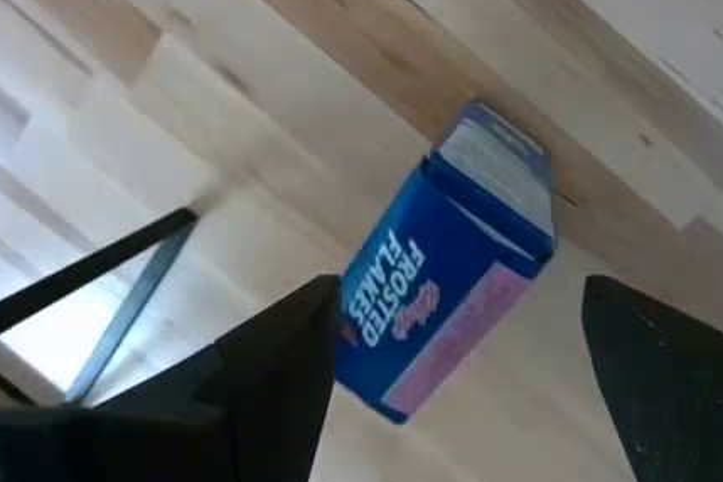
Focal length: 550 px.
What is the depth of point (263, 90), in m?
0.267
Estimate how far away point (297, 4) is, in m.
0.251
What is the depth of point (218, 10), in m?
0.260
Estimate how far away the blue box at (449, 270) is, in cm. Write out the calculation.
Actual span ≈ 3.9 cm
Edge pixels: (383, 219), (504, 313)
Span in pixels = √((504 - 383)² + (313 - 219)²) = 153 px
Depth = focal length · actual span / span in pixels = 550 · 3.9 / 153 = 14.0 cm
